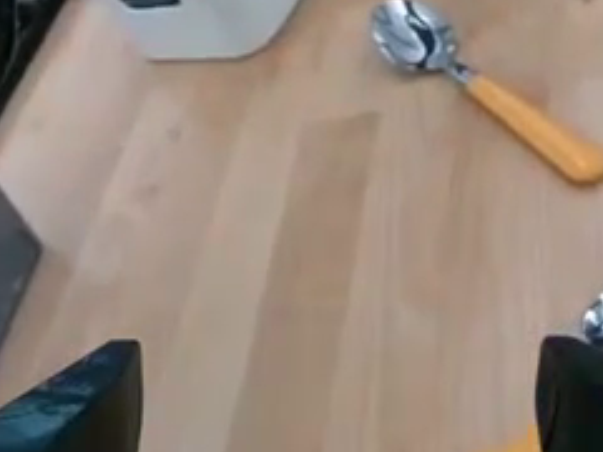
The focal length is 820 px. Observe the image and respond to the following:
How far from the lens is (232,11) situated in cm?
53.8

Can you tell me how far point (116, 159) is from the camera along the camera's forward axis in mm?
554

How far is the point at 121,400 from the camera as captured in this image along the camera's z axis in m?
0.094

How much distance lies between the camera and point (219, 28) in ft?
1.799

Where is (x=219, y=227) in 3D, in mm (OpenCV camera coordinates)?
(-48, 1, 464)

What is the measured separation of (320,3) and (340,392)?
31.2 centimetres

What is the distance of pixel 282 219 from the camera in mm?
447

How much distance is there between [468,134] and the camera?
0.431 metres

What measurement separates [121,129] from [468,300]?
30.9 centimetres

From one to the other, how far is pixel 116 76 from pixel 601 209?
1.306ft

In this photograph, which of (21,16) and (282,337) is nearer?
(282,337)

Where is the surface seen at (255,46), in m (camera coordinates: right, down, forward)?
(-0.033, -0.123, 0.560)

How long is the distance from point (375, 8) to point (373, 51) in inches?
1.06

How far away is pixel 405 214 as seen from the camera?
0.411m

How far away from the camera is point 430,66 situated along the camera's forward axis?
47.1 centimetres

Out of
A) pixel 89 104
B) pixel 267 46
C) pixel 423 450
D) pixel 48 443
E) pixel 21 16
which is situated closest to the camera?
pixel 48 443

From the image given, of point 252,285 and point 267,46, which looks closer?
point 252,285

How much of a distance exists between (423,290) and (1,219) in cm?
26.6

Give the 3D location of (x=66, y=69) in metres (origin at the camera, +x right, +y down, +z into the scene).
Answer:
(-0.198, -0.132, 0.673)

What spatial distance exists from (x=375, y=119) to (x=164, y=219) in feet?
0.456

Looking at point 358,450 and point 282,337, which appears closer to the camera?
point 358,450

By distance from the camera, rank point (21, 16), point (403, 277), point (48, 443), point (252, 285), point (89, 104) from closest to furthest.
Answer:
point (48, 443) < point (403, 277) < point (252, 285) < point (89, 104) < point (21, 16)

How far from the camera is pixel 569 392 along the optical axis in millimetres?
95
